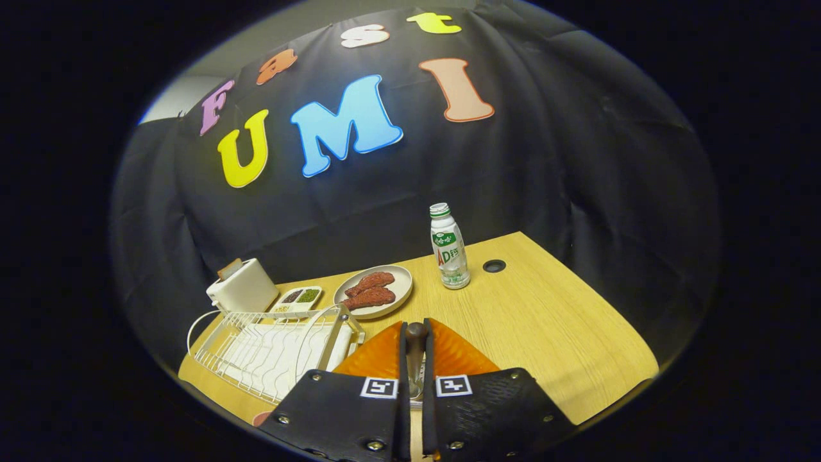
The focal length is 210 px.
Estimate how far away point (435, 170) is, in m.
0.519
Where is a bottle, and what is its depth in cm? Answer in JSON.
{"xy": [446, 235], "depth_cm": 35.4}
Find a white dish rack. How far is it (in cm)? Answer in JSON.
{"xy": [260, 348], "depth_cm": 30.9}
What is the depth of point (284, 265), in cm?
64.0
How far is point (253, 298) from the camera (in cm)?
43.7
